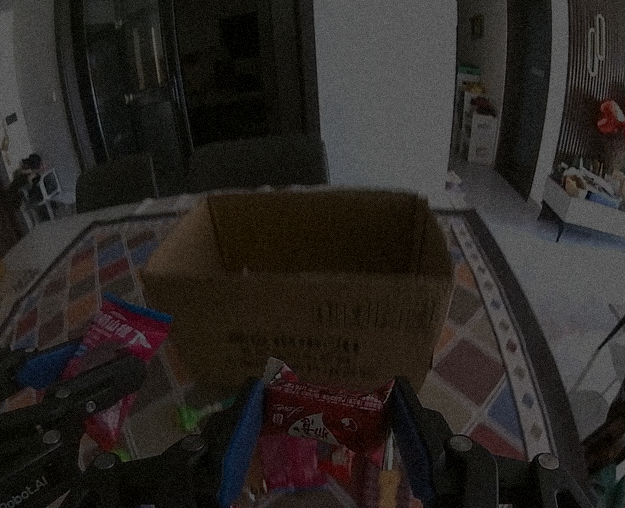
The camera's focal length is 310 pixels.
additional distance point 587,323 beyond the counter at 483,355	87.9 centimeters.
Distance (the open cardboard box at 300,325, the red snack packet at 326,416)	11.9 centimeters.
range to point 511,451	20.2 centimeters.
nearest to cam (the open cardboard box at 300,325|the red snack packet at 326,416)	The red snack packet.
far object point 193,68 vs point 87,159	Point 193,68.
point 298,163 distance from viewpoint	74.2 centimeters.
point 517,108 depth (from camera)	255.6 centimeters.
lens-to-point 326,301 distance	19.9 centimeters.
